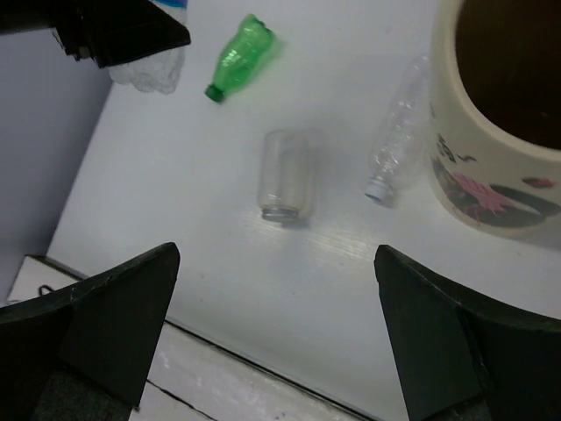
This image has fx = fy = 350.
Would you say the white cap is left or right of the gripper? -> right
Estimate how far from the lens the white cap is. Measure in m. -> roughly 0.448m
